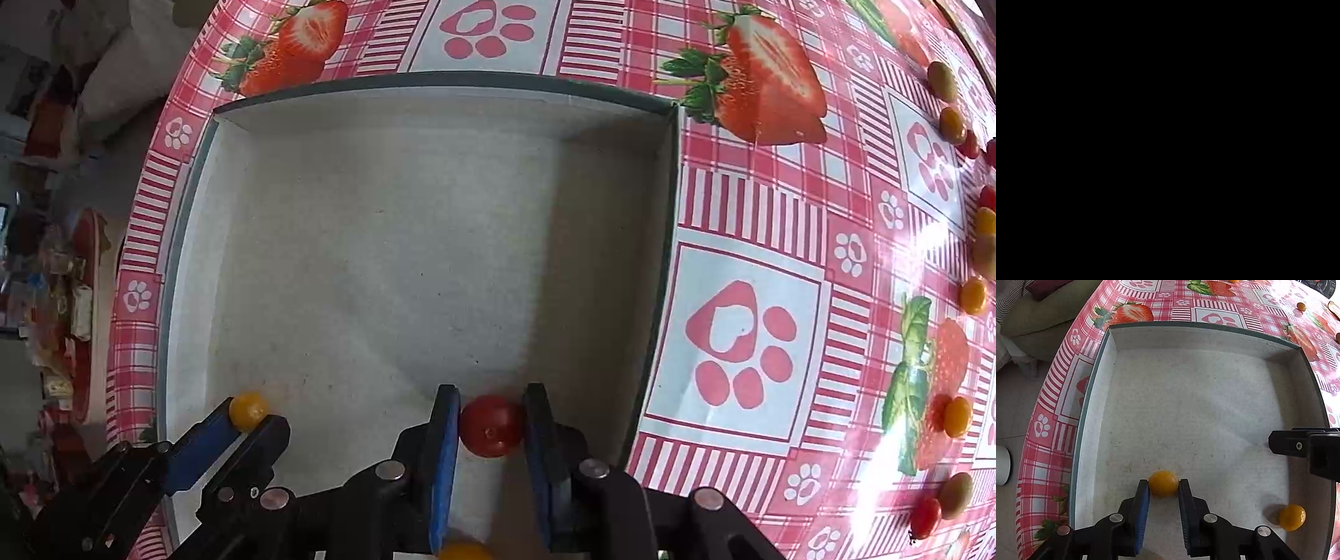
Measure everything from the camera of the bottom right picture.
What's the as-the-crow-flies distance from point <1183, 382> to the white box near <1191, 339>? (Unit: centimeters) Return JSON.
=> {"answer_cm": 4.8}
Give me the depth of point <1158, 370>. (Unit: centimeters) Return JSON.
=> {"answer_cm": 16.8}
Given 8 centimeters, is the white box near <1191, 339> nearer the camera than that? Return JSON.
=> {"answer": false}
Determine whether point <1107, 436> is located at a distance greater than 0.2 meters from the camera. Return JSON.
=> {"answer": false}
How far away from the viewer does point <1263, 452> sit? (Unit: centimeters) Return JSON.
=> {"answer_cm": 13.5}
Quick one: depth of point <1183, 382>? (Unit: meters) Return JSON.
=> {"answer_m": 0.162}
